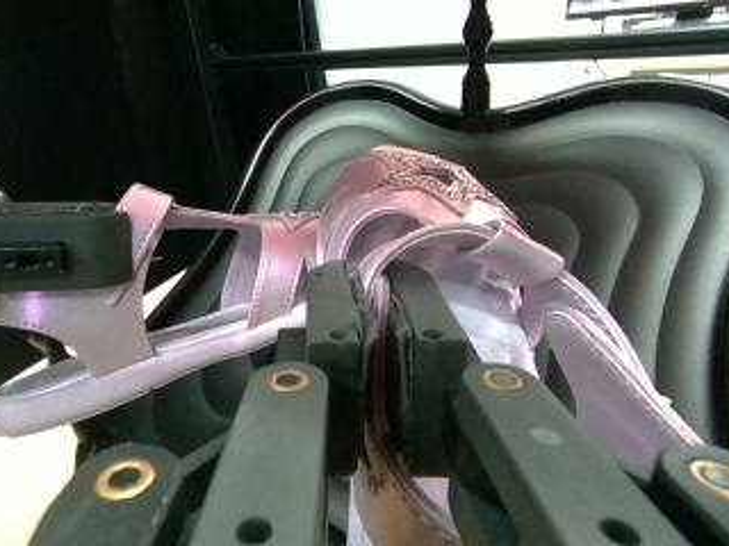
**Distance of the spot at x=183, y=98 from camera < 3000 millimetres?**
Yep

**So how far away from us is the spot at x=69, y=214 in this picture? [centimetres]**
14.0 centimetres

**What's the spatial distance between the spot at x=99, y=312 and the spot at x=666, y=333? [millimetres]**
208 millimetres

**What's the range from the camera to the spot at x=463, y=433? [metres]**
0.073 metres

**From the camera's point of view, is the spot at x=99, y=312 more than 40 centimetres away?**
Nope

